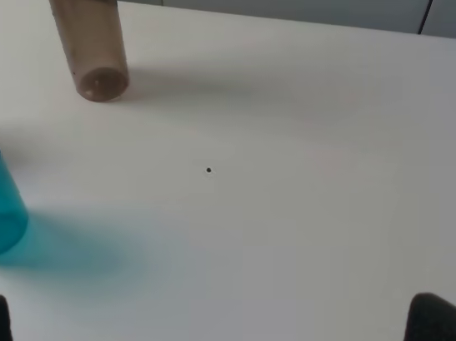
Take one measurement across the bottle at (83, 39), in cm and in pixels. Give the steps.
Real size ≈ 6.0 cm
Edge pixels: (62, 43), (121, 33)
Size in the image = √((121 - 62)² + (43 - 33)²) = 60 px
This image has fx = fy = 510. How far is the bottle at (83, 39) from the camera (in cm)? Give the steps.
Depth = focal length × real size / size in the image = 510 × 6.0 / 60 = 51.0 cm
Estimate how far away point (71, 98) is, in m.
0.561
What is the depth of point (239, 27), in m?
0.642
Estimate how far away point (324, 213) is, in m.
0.456
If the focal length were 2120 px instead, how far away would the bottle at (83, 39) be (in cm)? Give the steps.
Depth = focal length × real size / size in the image = 2120 × 6.0 / 60 = 212.0 cm
